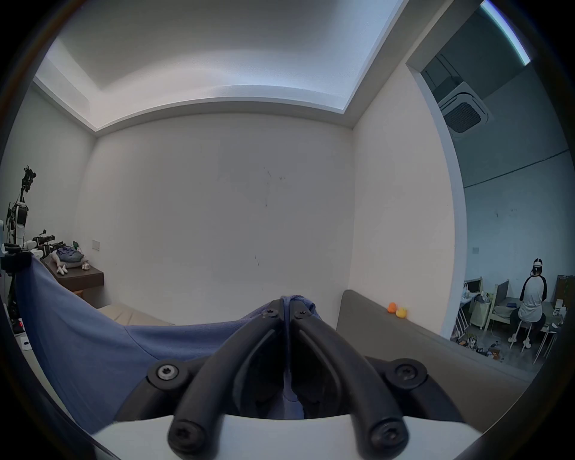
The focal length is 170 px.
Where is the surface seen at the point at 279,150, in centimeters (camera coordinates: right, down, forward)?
(-6.7, -64.3, 127.7)

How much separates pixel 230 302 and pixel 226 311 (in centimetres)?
8.4

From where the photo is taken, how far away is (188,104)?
1075 mm

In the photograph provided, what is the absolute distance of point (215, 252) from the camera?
1.15 m

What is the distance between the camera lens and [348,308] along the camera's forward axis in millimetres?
1001

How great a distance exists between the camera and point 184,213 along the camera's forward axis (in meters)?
1.16

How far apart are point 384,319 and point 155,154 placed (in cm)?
207.3

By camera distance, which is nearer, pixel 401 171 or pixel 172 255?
pixel 401 171

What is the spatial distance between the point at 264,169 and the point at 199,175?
20.73 inches

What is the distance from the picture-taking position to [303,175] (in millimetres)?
1275

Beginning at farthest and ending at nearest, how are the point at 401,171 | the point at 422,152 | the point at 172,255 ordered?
the point at 172,255 > the point at 401,171 > the point at 422,152

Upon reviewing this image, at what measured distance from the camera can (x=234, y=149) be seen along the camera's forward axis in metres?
1.24

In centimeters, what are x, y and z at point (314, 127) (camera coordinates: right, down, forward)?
(23.7, -92.1, 133.2)

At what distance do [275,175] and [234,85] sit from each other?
1065 mm

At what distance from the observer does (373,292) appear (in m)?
0.85

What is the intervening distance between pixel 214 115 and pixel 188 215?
38.17 inches

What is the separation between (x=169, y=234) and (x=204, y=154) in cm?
70.5

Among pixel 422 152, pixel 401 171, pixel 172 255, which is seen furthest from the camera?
pixel 172 255

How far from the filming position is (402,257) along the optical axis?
2.194ft

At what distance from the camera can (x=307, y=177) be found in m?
1.28

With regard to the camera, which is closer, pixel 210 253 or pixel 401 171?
pixel 401 171

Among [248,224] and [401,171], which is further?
[248,224]

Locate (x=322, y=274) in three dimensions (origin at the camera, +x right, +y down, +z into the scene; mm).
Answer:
(257, 326, 1210)
